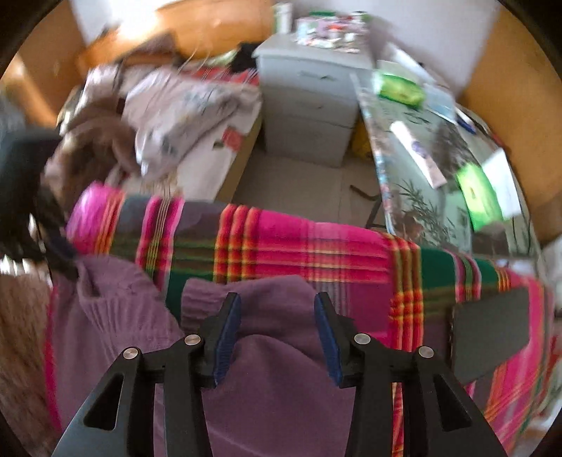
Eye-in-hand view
Depth of the surface at (296, 329) from the viewer? Round it. Say it as you would aloud.
Answer:
Fourteen centimetres
Determine the distance from the surface at (464, 210) to the surface at (236, 67). Round it. Say it as you would aloud.
Answer:
One hundred two centimetres
How far is the surface at (218, 87) from the surface at (198, 82)? Round it. Say it as you would aloud.
Answer:
Ten centimetres
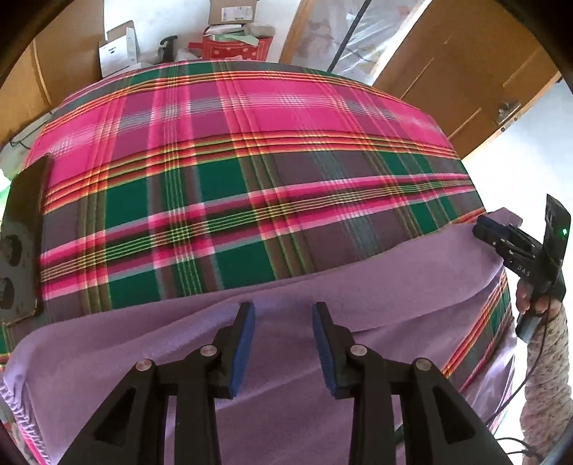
Depth of the surface at (160, 172) from the viewer? Round it. Say it as you would aloud.
Answer:
Fourteen centimetres
Determine the distance from the surface at (160, 172) to the surface at (312, 175). Round it. Say it as you would aloud.
Answer:
Thirteen centimetres
How far is the surface at (402, 312) from the surface at (275, 353)? Round it. Say it as you would aloud.
Answer:
Ten centimetres
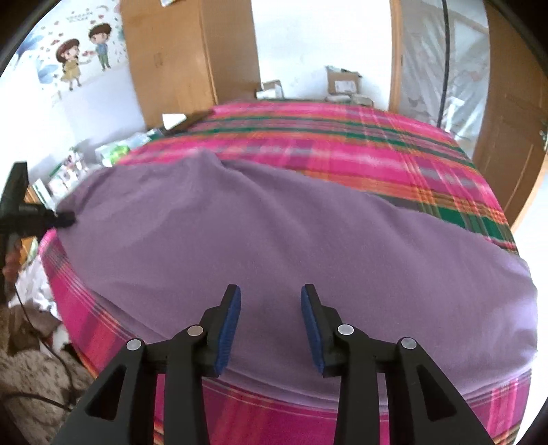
Depth of the surface at (200, 122) from the viewer? Round it. Say it as you would aloud.
Answer:
Forty-eight centimetres
Determine the distance from the surface at (181, 72) to the surface at (404, 325). Round it. Say it as you would aloud.
Answer:
One hundred forty-nine centimetres
How far is the surface at (344, 265) from the surface at (401, 315)? Round it. Say it as you would aloud.
Answer:
Five centimetres
